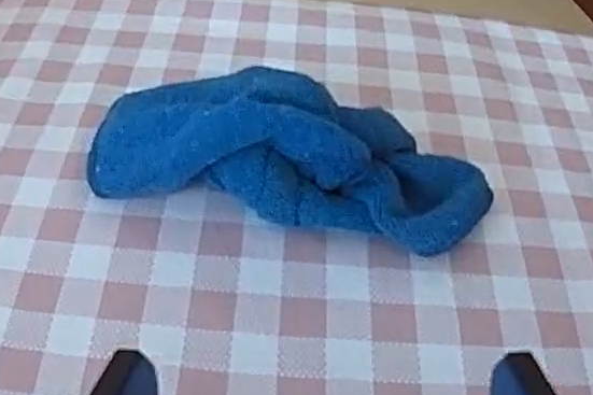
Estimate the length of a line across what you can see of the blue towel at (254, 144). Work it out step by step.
Real size ≈ 13.9 cm
Endpoints: (105, 117), (488, 187)
Size in pixels = √((488 − 105)² + (187 − 117)²) = 389 px
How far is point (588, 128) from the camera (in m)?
0.290
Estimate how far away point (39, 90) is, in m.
0.266
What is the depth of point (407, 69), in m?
0.302
